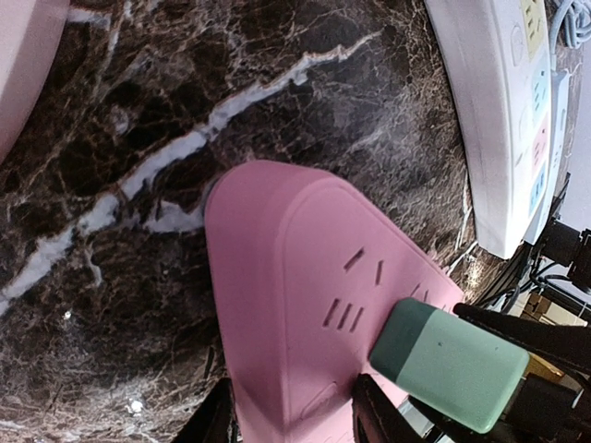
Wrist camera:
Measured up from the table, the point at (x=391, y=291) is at 1.3 inches.
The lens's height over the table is 3.0 inches.
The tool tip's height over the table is 1.1 inches.
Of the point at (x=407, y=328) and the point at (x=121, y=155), the point at (x=121, y=155) is lower.
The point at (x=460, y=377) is 2.5 inches above the table.
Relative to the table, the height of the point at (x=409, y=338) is 1.8 inches.
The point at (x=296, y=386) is 1.5 inches above the table.
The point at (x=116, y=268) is 0.0 inches above the table.
